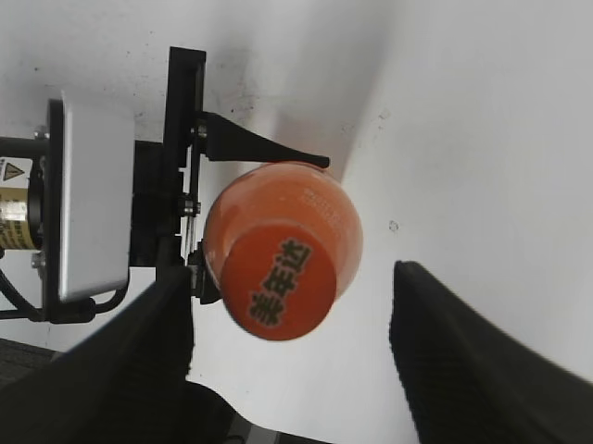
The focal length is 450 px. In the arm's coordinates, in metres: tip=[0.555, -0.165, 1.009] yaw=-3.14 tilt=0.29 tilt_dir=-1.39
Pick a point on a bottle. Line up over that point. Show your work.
Bottle: pixel (283, 231)
Where the gripper would land: (294, 300)
Offset right in the picture ≈ -0.002 m
Offset up in the picture ≈ 0.020 m
Picture right, in the arm's axes = (cos(yaw), sin(yaw)) = (cos(-3.14), sin(-3.14)) = (-1.000, -0.002)
Picture up, in the arm's axes = (-sin(yaw), cos(yaw)) = (0.002, -1.000)
Move = offset right × picture right + offset up × picture up = -0.002 × (-1.000, -0.002) + 0.020 × (0.002, -1.000) = (0.002, -0.020) m
Target = tip + move = (0.555, -0.165) + (0.002, -0.020) = (0.557, -0.185) m
Length of the move = √(0.002² + (-0.020)²) = 0.02010 m
Lined up before the move (within 0.02 m)? 0.02010 ≥ 0.02, so no
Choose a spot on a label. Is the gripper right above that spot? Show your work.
Label: pixel (15, 235)
Where the gripper would land: (294, 300)
Offset right in the picture ≈ -0.128 m
Offset up in the picture ≈ 0.000 m
Picture right, in the arm's axes = (cos(yaw), sin(yaw)) = (cos(-3.14), sin(-3.14)) = (-1.000, -0.002)
Picture up, in the arm's axes = (-sin(yaw), cos(yaw)) = (0.002, -1.000)
Move = offset right × picture right + offset up × picture up = -0.128 × (-1.000, -0.002) + 0.000 × (0.002, -1.000) = (0.128, 0.000) m
Target = tip + move = (0.555, -0.165) + (0.128, 0.000) = (0.683, -0.165) m
Length of the move = √(0.128² + 0.000²) = 0.128 m
Lined up (within 0.02 m)? 0.128 ≥ 0.02, so no
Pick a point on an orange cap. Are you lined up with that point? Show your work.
Orange cap: pixel (279, 270)
Where the gripper would land: (294, 300)
Offset right in the picture ≈ -0.003 m
Offset up in the picture ≈ 0.011 m
Picture right, in the arm's axes = (cos(yaw), sin(yaw)) = (cos(-3.14), sin(-3.14)) = (-1.000, -0.002)
Picture up, in the arm's axes = (-sin(yaw), cos(yaw)) = (0.002, -1.000)
Move = offset right × picture right + offset up × picture up = -0.003 × (-1.000, -0.002) + 0.011 × (0.002, -1.000) = (0.003, -0.011) m
Target = tip + move = (0.555, -0.165) + (0.003, -0.011) = (0.558, -0.176) m
Length of the move = √(0.003² + (-0.011)²) = 0.011 m
Lined up (within 0.02 m)? 0.011 < 0.02, so yes
